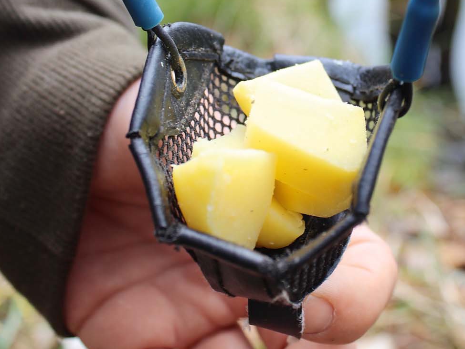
I'm trying to tell which is farther from the camera, pixel [282, 124] or pixel [20, 259].

pixel [20, 259]

Check: the yellow potato chunk at pixel [308, 142] nearer than 20 cm to camera? Reply YES or NO.

NO

What distance is pixel [121, 188] from the camera at? In centimetres, please. Just the number.

36.9

Pixel [67, 76] is how far from the camera? In centimetres, please. Just the number.

36.8

How far apart, point to point, are pixel [20, 259] and the yellow potato chunk at pixel [308, 142]? In centimetres, please. Just the number.

14.5

